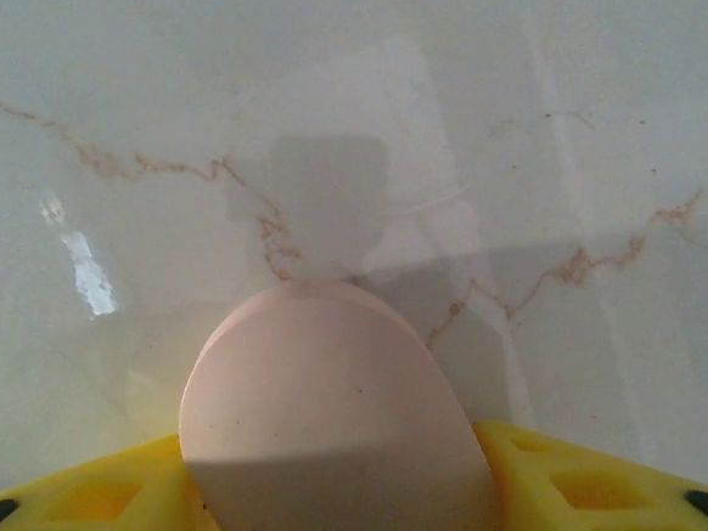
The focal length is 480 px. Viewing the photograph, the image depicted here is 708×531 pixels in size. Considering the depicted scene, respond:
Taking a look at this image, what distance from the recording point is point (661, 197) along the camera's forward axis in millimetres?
94

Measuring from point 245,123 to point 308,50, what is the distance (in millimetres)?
17

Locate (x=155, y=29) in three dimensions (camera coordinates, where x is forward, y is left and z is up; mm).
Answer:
(80, 34, 40)

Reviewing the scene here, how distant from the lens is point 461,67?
86 millimetres

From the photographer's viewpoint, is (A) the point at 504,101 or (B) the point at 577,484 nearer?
(B) the point at 577,484

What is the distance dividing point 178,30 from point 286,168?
0.096ft

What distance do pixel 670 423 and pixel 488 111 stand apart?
0.250ft

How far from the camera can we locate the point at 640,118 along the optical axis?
92 millimetres

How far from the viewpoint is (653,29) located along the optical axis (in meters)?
0.090

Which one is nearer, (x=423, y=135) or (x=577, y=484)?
(x=577, y=484)

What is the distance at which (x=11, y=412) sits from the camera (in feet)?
0.283

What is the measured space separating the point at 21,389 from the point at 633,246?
0.120 meters

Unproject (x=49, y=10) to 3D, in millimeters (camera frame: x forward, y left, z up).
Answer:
(78, 51, 43)

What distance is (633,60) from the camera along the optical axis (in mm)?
90

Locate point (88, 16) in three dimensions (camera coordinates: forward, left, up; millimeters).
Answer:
(78, 45, 42)

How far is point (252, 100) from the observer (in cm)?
8.3

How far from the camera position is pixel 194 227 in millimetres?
85

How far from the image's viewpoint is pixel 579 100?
0.295ft

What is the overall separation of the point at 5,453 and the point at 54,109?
64 millimetres

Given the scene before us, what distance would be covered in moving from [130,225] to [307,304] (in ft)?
0.126

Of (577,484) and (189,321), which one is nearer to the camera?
(577,484)
